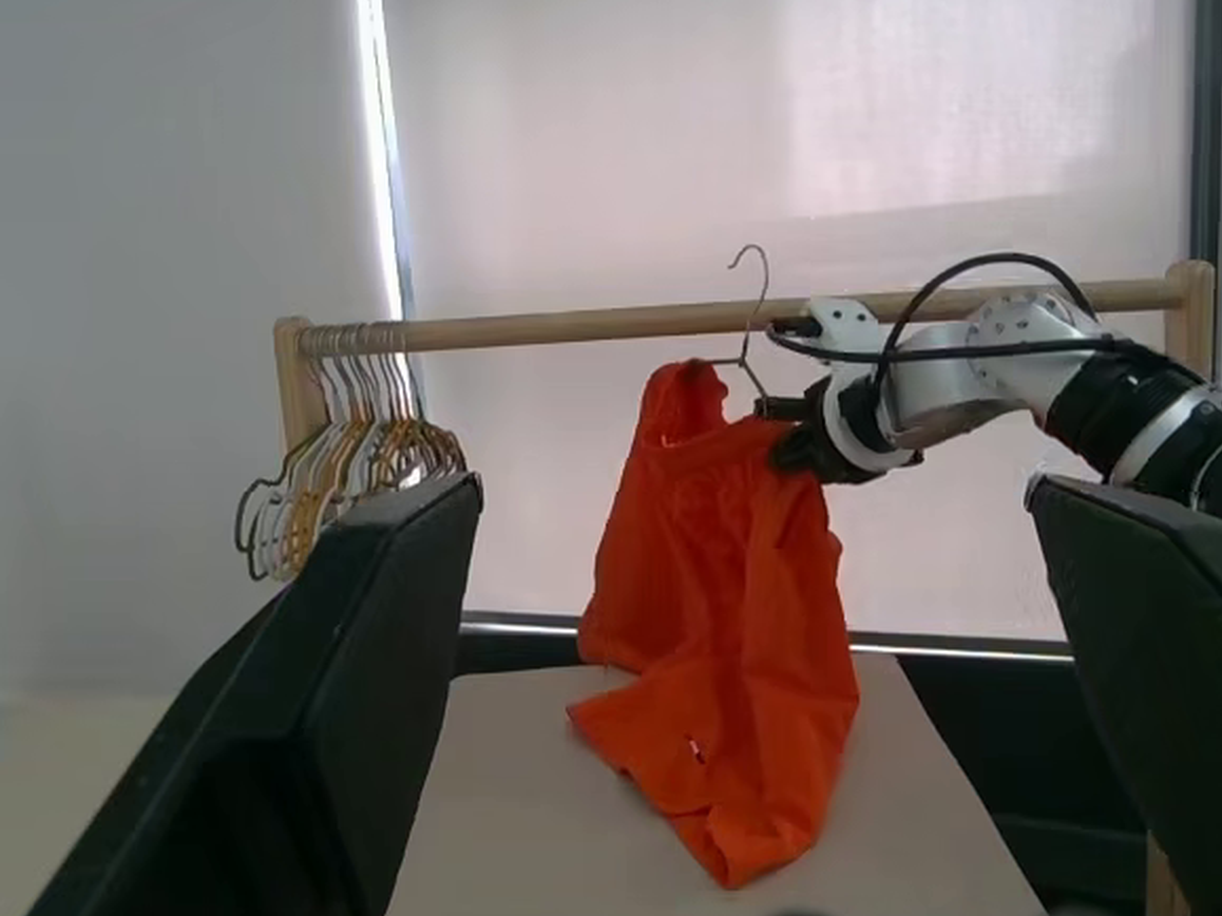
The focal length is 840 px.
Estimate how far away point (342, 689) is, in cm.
6.6
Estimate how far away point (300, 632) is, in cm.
6.7
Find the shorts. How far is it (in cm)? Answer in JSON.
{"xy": [720, 604], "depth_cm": 66.3}
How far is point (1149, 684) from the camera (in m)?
0.080
